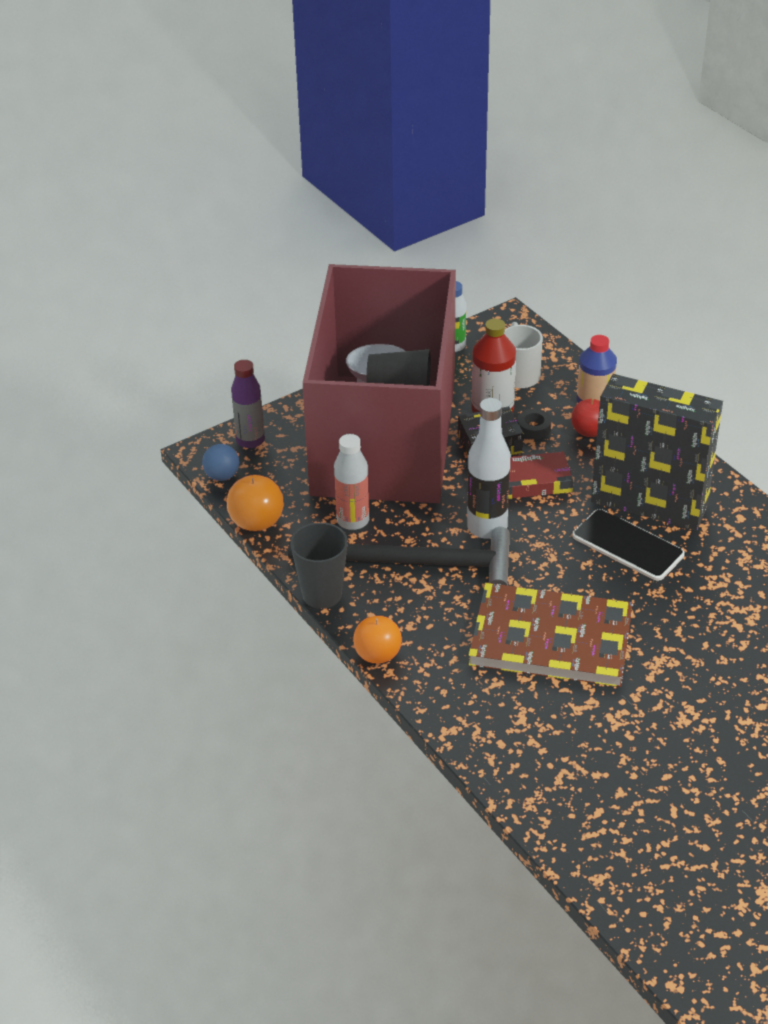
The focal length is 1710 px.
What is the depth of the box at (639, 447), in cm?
246.5
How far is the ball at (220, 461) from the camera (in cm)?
261.2
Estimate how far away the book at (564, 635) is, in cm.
235.5
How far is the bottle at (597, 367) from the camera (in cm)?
282.3
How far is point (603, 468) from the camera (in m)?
2.535
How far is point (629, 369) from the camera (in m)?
3.862
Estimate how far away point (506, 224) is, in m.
4.303
